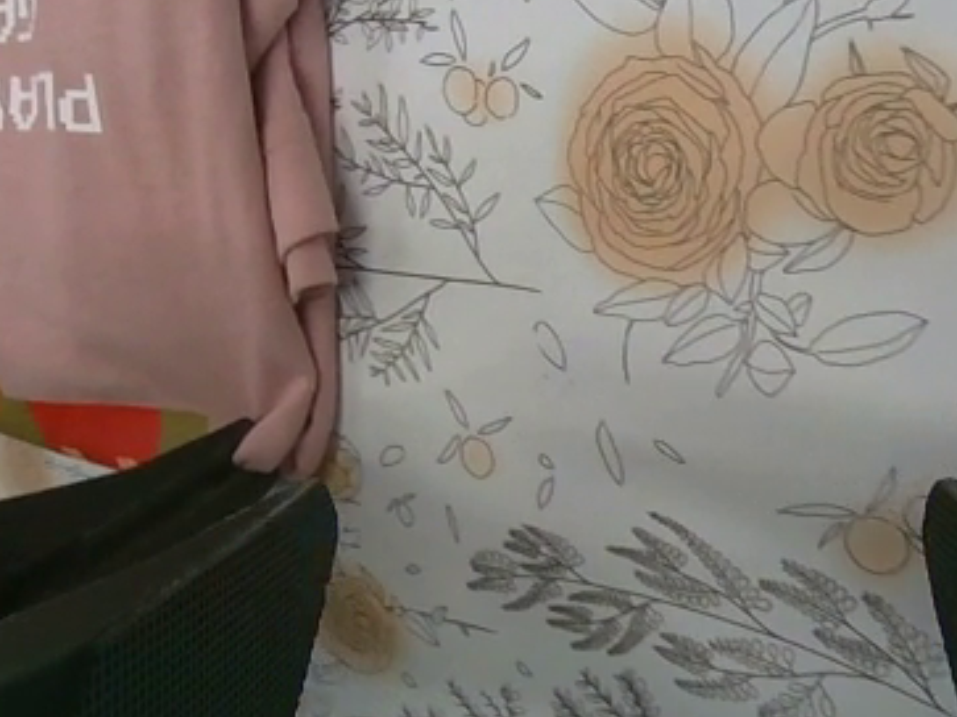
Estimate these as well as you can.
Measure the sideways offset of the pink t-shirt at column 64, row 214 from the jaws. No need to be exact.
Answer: Left: 128 mm.
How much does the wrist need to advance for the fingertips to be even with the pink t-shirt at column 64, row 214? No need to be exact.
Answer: 94 mm.
